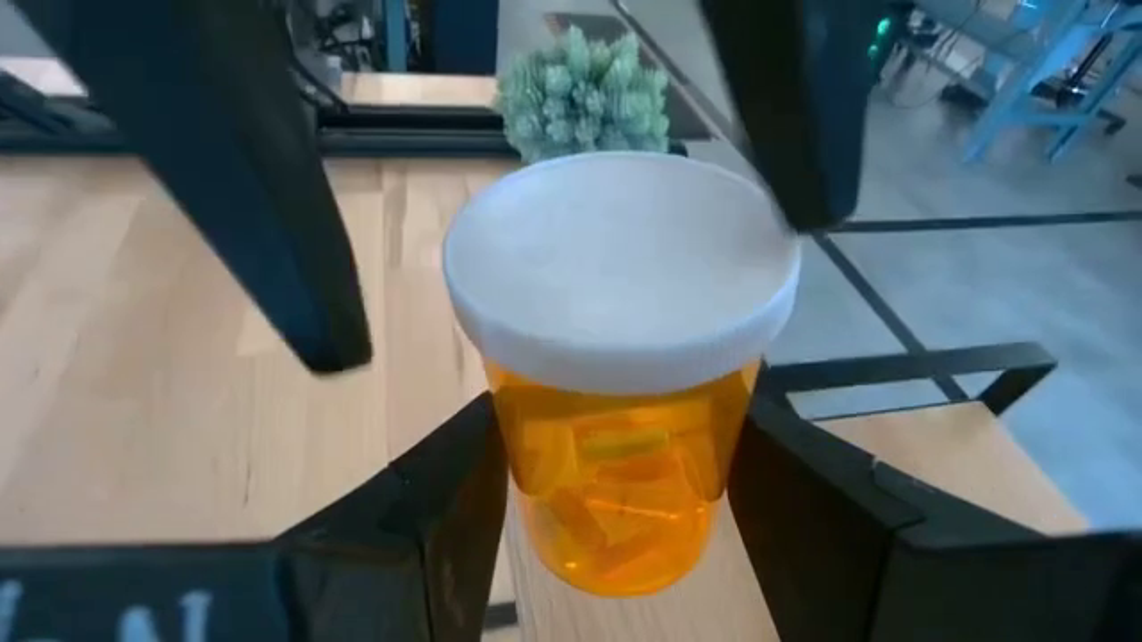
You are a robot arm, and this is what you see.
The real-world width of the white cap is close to 4.8 centimetres.
